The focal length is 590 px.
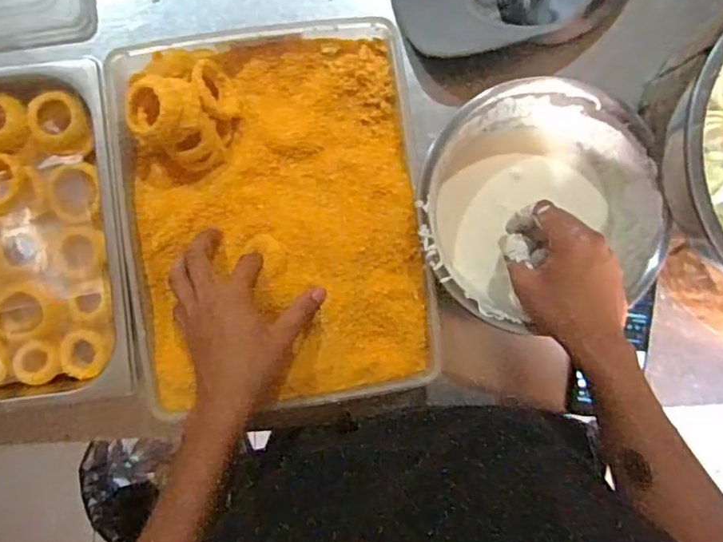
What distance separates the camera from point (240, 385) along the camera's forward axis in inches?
19.07

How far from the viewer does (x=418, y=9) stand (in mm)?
598

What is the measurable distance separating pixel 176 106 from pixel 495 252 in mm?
340

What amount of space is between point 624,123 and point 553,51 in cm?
10.7

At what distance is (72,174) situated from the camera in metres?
0.57

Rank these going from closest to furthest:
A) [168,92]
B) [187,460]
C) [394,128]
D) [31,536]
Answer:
[187,460], [168,92], [394,128], [31,536]

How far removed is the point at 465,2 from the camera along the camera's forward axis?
59.3 centimetres

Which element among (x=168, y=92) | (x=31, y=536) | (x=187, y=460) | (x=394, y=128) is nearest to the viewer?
(x=187, y=460)

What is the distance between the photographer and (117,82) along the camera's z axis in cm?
55.0

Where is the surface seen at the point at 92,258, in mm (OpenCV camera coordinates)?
(-263, -12, 570)

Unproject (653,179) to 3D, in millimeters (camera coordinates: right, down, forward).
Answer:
(272, -85, 554)

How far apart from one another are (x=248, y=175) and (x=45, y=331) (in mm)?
249

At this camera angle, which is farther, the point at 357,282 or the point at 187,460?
the point at 357,282

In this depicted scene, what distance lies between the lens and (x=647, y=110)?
61.6 cm

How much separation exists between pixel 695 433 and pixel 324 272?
1.56 meters

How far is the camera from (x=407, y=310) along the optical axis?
57.5 centimetres

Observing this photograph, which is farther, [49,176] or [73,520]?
[73,520]

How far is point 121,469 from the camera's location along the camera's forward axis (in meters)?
1.20

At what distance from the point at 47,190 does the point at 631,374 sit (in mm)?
561

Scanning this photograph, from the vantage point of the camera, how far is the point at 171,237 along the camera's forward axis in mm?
576

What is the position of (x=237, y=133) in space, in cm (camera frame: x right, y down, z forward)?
(-12.4, -13.8, 59.0)

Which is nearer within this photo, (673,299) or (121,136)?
(121,136)

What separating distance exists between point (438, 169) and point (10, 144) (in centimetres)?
41.6
